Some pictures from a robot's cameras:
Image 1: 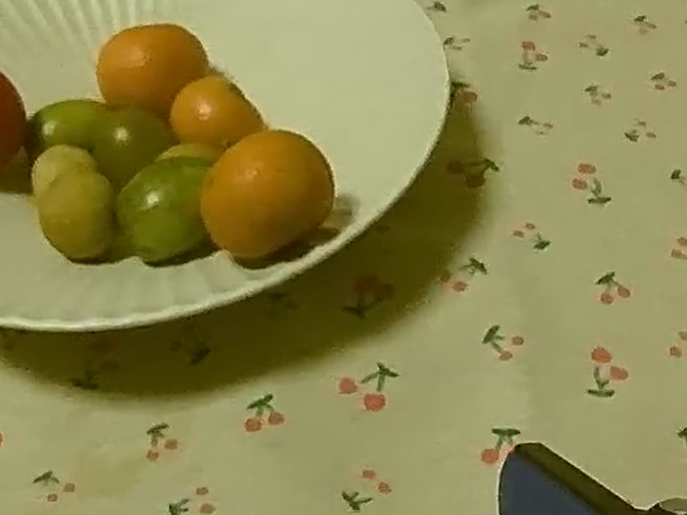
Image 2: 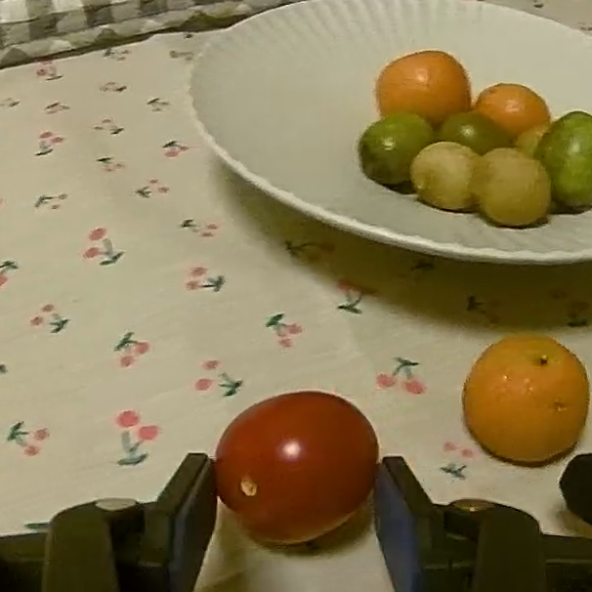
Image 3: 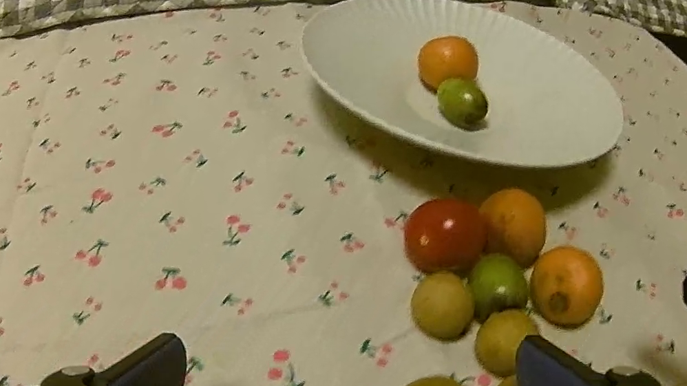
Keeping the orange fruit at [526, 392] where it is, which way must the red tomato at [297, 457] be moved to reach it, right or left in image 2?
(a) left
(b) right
b
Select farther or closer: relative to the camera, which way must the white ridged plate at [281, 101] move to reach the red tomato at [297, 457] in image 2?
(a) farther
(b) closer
b
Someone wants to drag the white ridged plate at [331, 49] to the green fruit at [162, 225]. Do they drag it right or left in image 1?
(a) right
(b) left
b
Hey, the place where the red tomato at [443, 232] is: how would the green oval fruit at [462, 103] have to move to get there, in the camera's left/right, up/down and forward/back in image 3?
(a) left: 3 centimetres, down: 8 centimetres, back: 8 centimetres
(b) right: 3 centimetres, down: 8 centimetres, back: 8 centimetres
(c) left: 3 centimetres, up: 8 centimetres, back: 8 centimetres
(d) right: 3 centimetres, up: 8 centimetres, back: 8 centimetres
a
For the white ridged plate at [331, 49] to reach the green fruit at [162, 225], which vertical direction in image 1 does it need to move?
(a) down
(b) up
a
